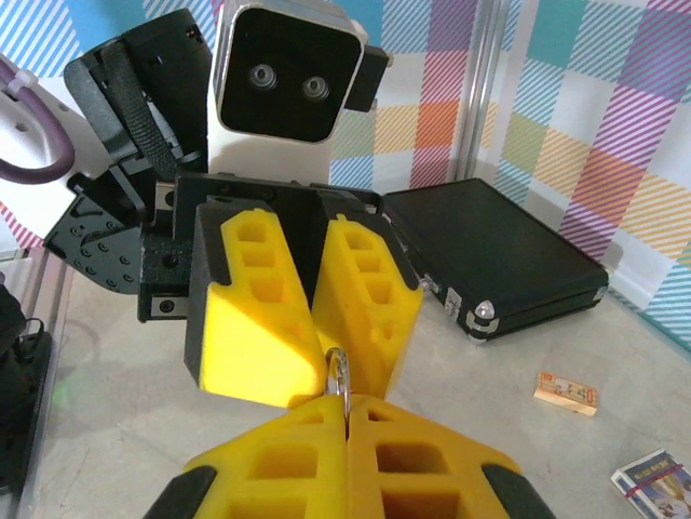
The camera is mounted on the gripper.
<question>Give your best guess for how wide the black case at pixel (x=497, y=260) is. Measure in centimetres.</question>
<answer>Approximately 31.0 centimetres.</answer>
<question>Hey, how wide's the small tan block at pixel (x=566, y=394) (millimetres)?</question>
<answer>Probably around 30 millimetres.</answer>
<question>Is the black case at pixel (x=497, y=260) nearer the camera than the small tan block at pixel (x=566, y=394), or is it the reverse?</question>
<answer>The small tan block is closest.</answer>
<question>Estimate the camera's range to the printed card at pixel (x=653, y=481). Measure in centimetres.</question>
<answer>Its depth is about 37.3 centimetres.</answer>
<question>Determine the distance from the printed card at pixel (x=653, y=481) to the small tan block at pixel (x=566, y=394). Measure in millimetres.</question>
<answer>Approximately 100 millimetres.</answer>
